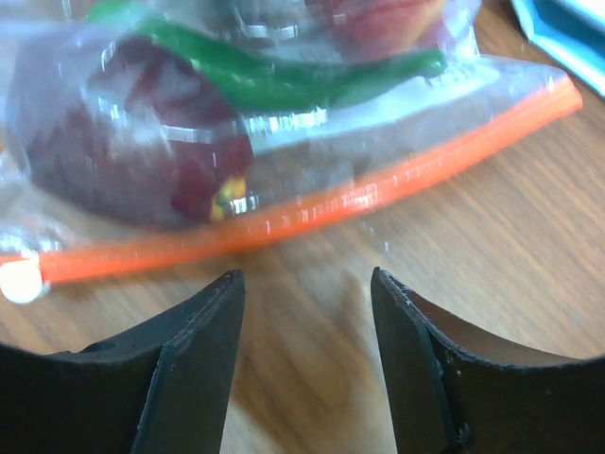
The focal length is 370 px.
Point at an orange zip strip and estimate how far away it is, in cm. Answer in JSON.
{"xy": [288, 219], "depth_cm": 16.6}
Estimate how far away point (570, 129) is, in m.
0.193
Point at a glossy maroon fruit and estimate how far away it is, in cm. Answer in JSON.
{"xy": [95, 98], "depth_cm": 16.4}
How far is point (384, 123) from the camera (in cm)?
18.4
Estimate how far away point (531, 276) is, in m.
0.178
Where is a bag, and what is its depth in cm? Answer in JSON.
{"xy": [166, 144], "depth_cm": 16.4}
